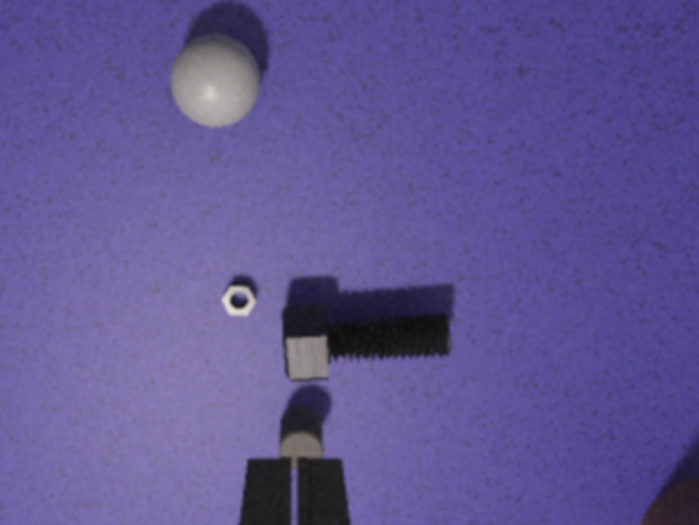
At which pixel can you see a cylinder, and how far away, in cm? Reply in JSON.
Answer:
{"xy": [300, 433], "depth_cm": 31.9}

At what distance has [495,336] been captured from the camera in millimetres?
339

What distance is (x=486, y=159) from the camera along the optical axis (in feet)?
1.04

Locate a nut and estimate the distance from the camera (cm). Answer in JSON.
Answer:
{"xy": [239, 307], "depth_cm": 32.3}

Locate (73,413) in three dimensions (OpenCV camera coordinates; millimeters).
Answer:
(-132, 72, 336)

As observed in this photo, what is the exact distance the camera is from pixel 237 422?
0.34m

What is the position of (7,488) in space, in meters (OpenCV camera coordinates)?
(-0.169, 0.112, 0.345)

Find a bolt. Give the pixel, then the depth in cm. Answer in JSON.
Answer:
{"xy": [364, 338], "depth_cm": 31.3}

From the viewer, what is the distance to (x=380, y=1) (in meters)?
0.29

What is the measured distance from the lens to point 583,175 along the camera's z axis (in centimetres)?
32.1

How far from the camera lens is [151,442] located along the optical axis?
34.3 cm

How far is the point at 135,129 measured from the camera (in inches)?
11.88

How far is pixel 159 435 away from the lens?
1.124 feet

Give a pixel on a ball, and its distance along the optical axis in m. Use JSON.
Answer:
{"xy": [214, 80], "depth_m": 0.265}
